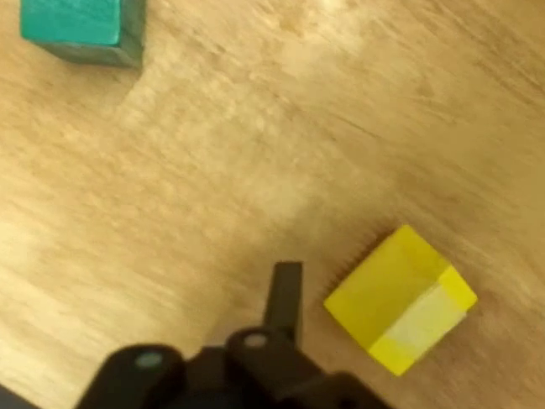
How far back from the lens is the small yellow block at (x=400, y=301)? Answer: It's about 0.204 m away.
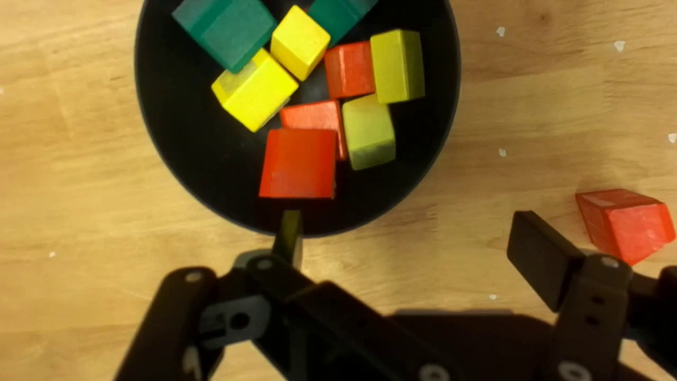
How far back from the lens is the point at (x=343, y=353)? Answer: It's about 0.080 m away.
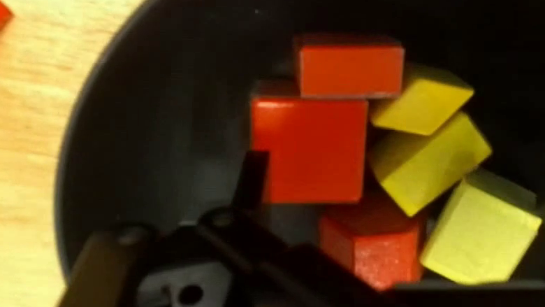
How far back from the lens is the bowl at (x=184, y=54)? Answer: It's about 0.158 m away.
